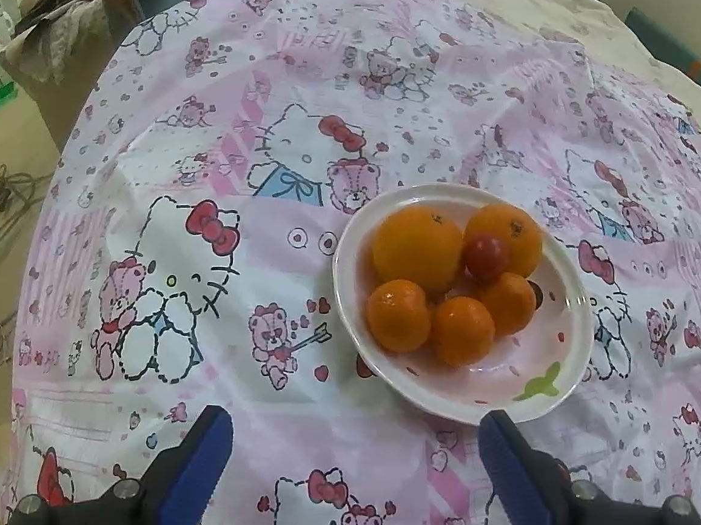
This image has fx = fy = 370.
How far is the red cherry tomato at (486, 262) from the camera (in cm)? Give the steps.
True size ≈ 3.1 cm
Edge pixels: (486, 235), (486, 283)
Size in the image = 283 − 235 = 48 px
Depth = focal length × true size / size in the image = 370 × 3.1 / 48 = 23.9 cm
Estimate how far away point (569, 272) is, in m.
0.27
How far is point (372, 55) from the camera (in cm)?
34.9
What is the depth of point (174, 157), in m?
0.26
